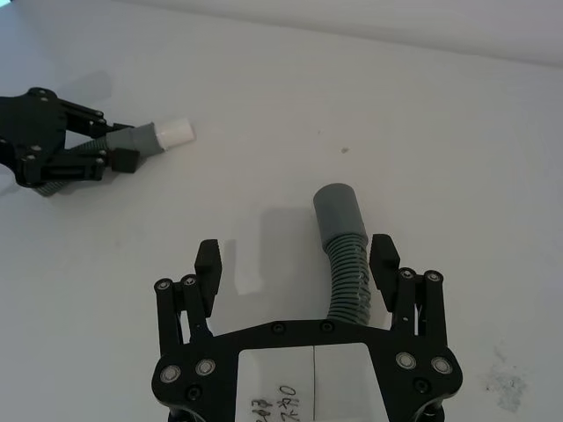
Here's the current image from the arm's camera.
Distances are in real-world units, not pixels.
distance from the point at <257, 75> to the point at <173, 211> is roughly 161 mm
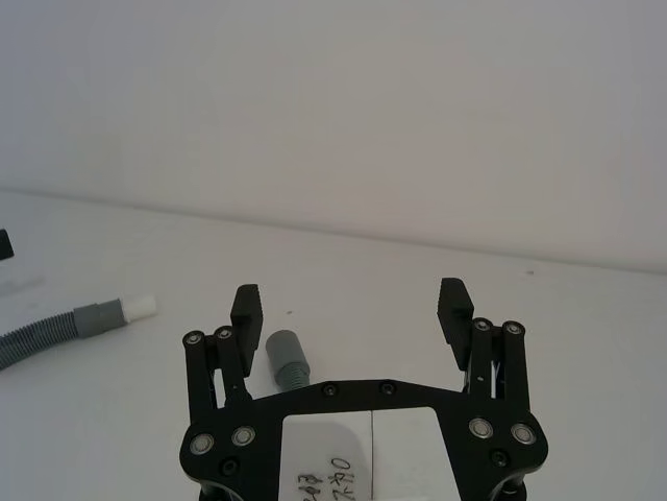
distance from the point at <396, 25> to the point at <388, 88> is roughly 56 mm
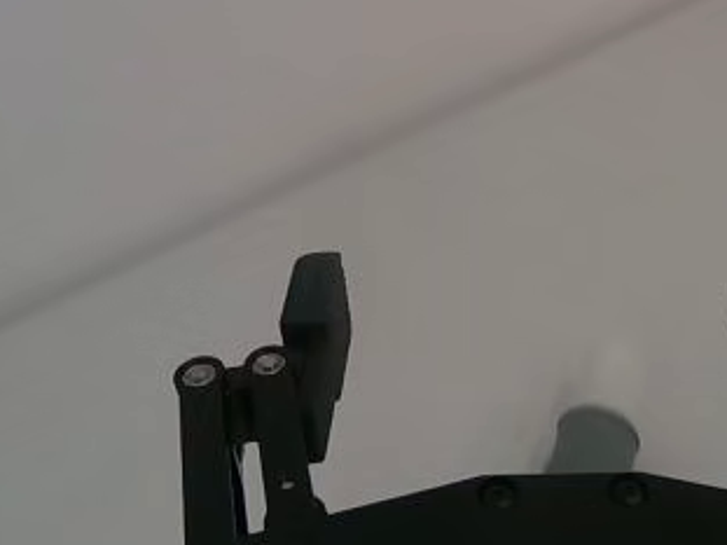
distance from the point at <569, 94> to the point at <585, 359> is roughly 174 mm
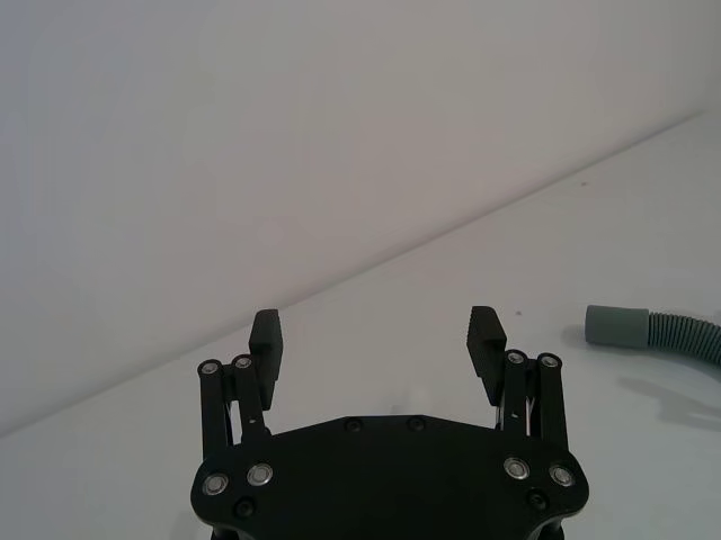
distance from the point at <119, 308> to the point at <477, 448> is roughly 345 mm
